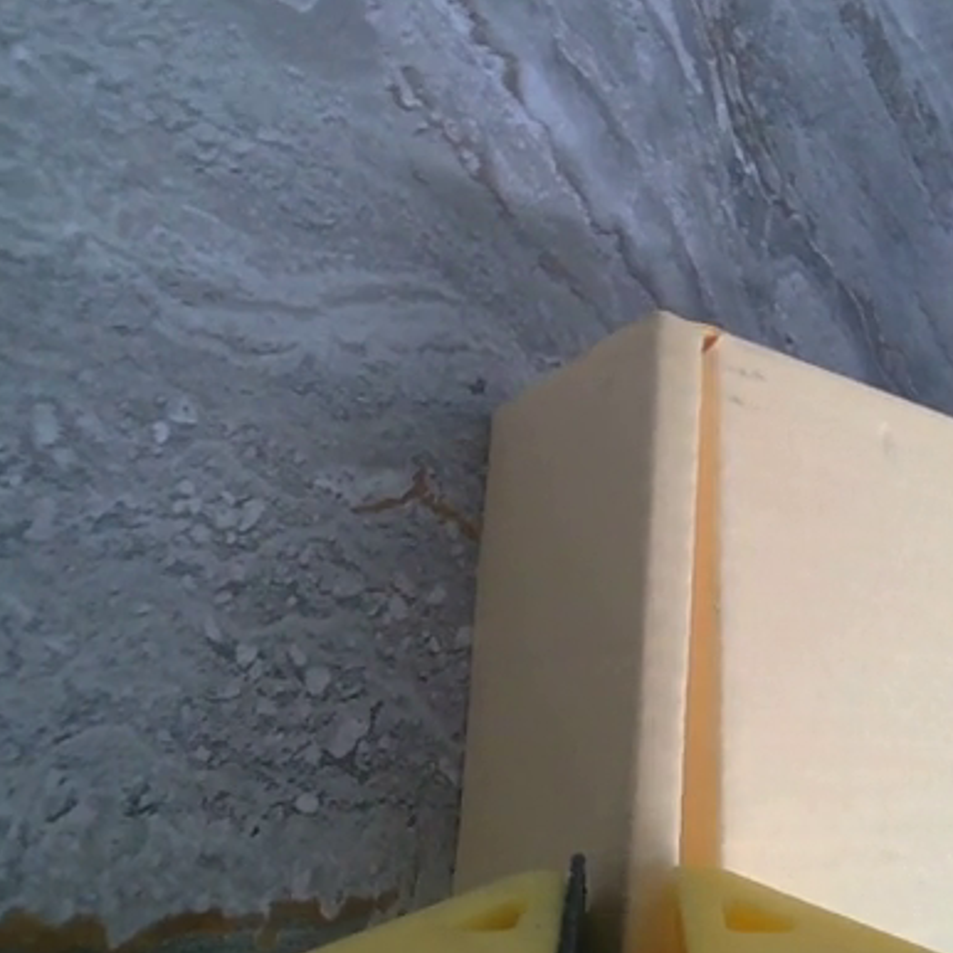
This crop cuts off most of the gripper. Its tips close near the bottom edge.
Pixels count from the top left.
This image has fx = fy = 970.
Would a 20 mm advance of the TCP along its approach vector fall short of the box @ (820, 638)? Write 1 for yes and 0 for no.
=> 1
Is the box located on the left relative to the gripper in this image? Write 1 for yes and 0 for no.
=> 0
The box - up or down from the gripper's centerline in the wrist image?
=> up
